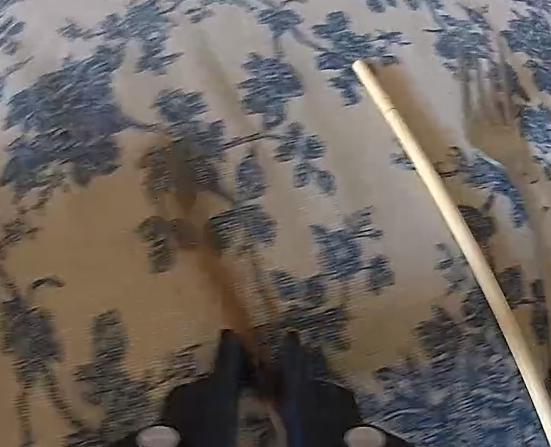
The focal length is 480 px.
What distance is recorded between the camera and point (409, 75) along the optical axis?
7.40 inches

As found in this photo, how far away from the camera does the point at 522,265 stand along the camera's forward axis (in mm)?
151

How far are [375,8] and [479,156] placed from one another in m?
0.090

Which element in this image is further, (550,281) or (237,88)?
(237,88)

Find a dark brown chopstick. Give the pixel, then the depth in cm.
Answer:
[193,196], 15.2 cm

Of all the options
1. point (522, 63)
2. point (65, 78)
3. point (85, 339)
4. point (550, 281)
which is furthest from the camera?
point (522, 63)

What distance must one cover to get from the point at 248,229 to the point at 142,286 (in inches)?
1.45

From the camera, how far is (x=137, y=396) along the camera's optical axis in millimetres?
121

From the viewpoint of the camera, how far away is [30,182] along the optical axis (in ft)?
0.489

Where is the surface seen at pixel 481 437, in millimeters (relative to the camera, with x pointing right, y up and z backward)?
(61, -63, -123)

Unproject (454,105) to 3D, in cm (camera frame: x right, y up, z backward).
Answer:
(7.4, 4.8, -18.3)

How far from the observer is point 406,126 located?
0.570 feet

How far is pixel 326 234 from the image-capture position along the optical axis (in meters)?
0.150

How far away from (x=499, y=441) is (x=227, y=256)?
101mm

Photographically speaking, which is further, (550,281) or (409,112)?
(409,112)

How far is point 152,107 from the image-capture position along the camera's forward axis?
0.168 meters

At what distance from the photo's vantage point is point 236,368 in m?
0.106
